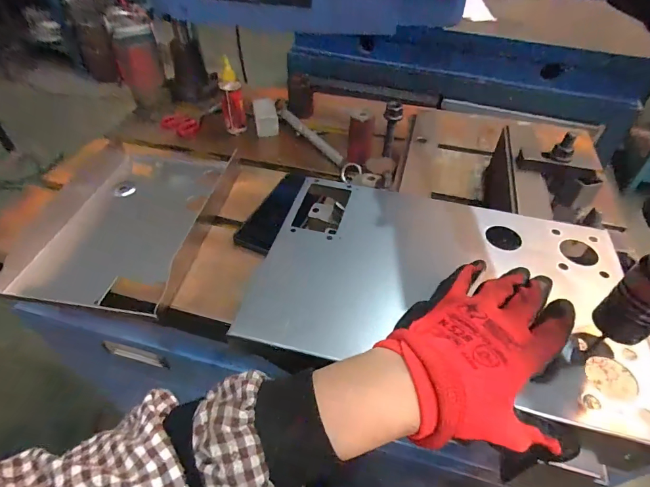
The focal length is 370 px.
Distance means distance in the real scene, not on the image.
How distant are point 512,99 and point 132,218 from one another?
106.5cm

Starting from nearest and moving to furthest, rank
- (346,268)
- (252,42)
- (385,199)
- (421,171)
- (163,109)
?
(346,268) → (385,199) → (421,171) → (163,109) → (252,42)

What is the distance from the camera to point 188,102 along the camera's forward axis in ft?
2.781

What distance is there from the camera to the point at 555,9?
980 mm

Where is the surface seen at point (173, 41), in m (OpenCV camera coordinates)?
(-0.320, -0.425, 0.786)

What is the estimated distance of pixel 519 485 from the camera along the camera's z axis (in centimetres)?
69.5

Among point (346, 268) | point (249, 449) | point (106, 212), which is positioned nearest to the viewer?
point (249, 449)

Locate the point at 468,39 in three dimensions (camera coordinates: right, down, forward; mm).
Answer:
(408, -580, 1061)

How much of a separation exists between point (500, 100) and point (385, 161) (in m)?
0.765

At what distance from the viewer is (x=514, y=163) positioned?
520 millimetres

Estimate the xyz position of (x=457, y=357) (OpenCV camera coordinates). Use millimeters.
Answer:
(77, 66, 217)

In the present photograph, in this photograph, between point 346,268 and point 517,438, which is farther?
point 346,268

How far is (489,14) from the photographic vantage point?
1.086m

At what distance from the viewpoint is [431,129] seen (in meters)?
0.589

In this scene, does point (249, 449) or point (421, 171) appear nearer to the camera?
point (249, 449)

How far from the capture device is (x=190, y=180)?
0.715m

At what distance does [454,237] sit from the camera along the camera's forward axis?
35.7cm

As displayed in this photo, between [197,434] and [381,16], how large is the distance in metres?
1.145

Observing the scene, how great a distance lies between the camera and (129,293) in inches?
18.42

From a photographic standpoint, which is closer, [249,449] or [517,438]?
[249,449]

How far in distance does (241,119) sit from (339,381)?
0.606 meters

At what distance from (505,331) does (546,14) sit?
3.675ft

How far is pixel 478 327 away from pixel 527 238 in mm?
163
